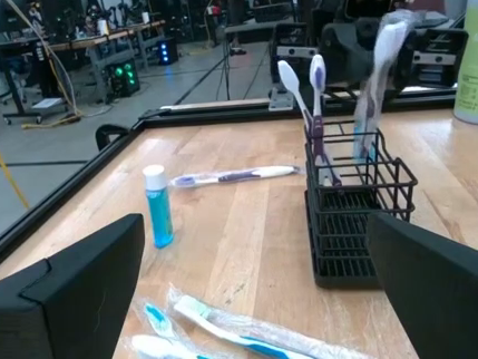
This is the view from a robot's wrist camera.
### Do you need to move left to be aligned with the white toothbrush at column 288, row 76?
no

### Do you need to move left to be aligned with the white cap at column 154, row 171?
yes

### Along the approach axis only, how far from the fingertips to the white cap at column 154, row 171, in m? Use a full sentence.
The fingertips would draw even with the white cap at column 154, row 171 after a forward move of 0.260 meters.

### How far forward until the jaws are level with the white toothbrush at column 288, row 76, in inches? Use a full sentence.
Along where the gripper points, the separation between its tips and the white toothbrush at column 288, row 76 is 11.4 inches.

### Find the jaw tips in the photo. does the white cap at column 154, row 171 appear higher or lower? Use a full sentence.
In the photo, the white cap at column 154, row 171 appears higher than the jaw tips.

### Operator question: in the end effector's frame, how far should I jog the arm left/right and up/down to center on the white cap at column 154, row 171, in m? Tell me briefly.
It's 0.081 meters to the left and 0.084 meters down.

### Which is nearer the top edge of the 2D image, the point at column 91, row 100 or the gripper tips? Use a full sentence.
The point at column 91, row 100 is nearer the top of the 2D image than the gripper tips.

